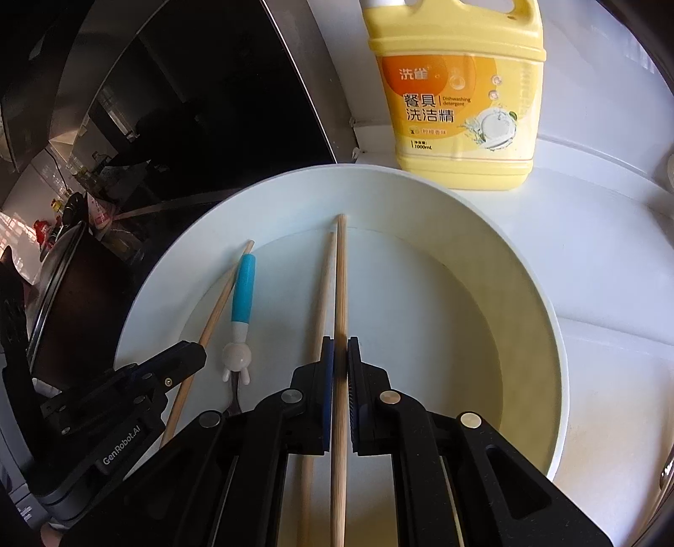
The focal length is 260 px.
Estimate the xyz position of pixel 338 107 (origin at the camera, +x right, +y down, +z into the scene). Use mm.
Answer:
(0, -198, 236)

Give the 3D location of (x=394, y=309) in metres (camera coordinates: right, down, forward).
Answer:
(0.036, 0.014, 0.163)

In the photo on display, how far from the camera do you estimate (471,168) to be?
0.192 metres

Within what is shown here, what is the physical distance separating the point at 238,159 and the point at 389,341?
27.8cm

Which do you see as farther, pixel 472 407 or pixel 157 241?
pixel 157 241

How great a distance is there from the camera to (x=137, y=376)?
4.12 inches

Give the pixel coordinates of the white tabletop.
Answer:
[589, 235]

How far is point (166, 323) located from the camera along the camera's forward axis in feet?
0.641

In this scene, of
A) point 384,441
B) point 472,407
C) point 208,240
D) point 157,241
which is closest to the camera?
point 384,441

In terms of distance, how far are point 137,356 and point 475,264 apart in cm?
26.1

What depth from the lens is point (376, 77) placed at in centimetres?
21.1

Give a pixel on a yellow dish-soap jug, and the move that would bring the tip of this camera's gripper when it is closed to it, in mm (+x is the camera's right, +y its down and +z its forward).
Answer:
(459, 105), offset (89, -172, 13)

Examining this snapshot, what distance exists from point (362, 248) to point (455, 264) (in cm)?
7.0

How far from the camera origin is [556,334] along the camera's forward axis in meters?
0.076

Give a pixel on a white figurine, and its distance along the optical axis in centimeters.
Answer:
(242,311), 18.1 centimeters

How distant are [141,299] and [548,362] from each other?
0.890 ft

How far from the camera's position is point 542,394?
0.254ft

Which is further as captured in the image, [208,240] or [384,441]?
[208,240]

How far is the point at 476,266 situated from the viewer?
0.436 feet

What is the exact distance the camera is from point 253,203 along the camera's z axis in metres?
0.193
